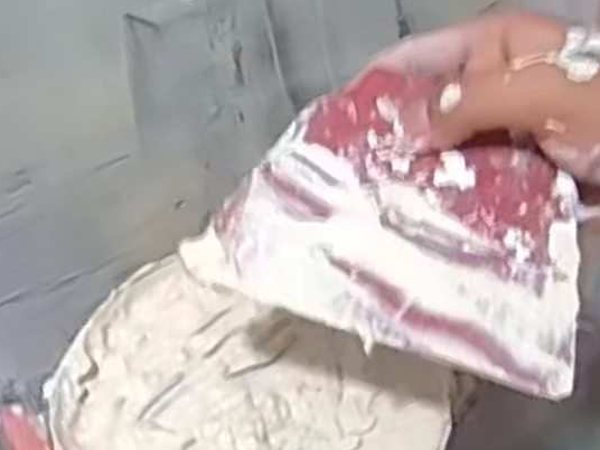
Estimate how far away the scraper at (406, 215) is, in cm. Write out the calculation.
Endpoints: (183, 244), (573, 388)
Physical size: about 14.4 cm
Apparent size = sqrt((573 - 183)^2 + (388 - 244)^2) = 416 px
Focal length: about 870 px
Depth = focal length * physical size / apparent size = 870 * 14.4 / 416 = 30.1 cm
